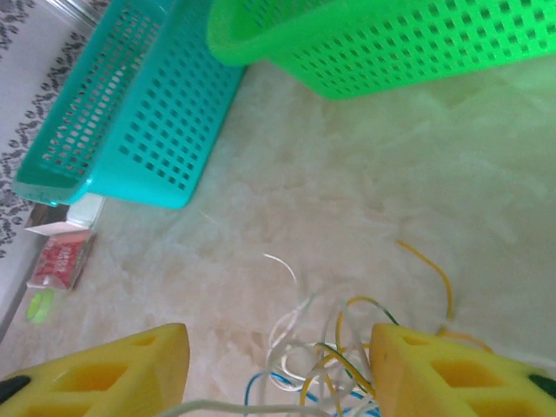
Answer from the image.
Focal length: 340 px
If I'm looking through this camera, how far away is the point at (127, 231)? 0.40 m
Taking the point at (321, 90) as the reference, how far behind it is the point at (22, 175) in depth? 0.16 m
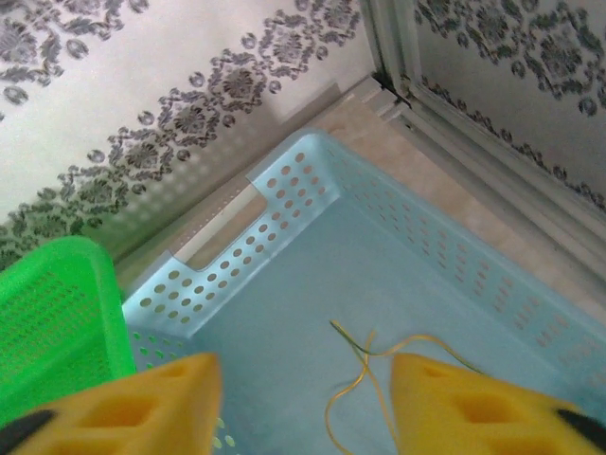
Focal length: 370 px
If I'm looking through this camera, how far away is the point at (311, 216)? 0.34 m
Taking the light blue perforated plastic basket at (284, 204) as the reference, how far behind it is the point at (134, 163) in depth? 0.06 m
